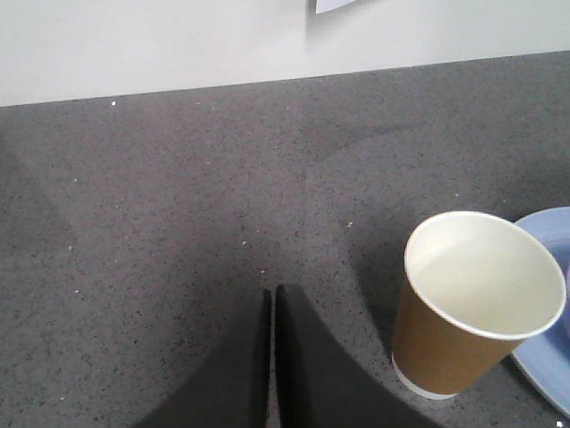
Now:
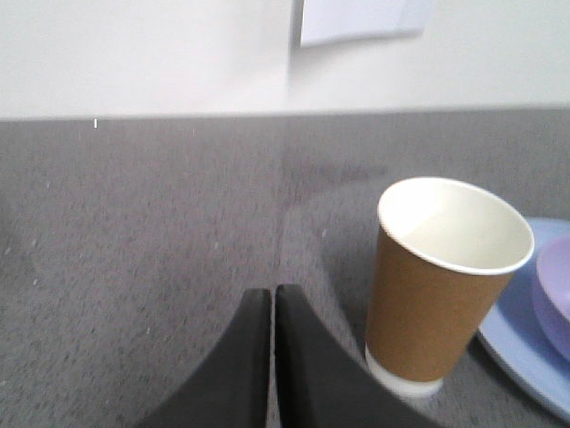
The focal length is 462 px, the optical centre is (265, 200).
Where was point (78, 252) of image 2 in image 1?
[113, 260]
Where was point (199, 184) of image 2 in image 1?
[222, 172]
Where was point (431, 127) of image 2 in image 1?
[463, 81]
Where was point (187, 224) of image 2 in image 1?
[214, 221]
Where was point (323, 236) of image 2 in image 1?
[349, 227]
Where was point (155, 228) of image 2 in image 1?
[183, 227]
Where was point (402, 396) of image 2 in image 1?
[425, 400]
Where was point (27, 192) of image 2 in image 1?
[57, 193]
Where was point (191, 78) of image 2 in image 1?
[205, 44]
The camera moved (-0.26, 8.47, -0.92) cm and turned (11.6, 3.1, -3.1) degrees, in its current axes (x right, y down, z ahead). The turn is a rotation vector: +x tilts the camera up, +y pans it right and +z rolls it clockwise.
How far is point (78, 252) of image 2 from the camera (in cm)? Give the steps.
Same point in image 1: (113, 260)
Lens distortion: small
Without the rotation = (113, 260) rotated by (-11.6, -3.1, 3.1) degrees = (71, 352)
Parallax in y = 352 − 252 = 100 px
Pixels from centre = 352 − 200 = 152 px
Depth = (focal length × move down − pixels from centre × move ahead) ÷ parallax = (462 × 8.47 − 152 × (-0.92)) ÷ 100 = (3913.14 − (-139.84)) ÷ 100 = 4052.98 ÷ 100 = 40.5 cm
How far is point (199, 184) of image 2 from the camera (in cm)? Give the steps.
Same point in image 1: (222, 172)
Lens distortion: small
Without the rotation = (222, 172) rotated by (-11.6, -3.1, 3.1) degrees = (195, 263)
Parallax in y = 263 − 184 = 79 px
Pixels from centre = 263 − 200 = 63 px
Depth = (focal length × move down − pixels from centre × move ahead) ÷ parallax = (462 × 8.47 − 63 × (-0.92)) ÷ 79 = (3913.14 − (-57.96)) ÷ 79 = 3971.1 ÷ 79 = 50.3 cm
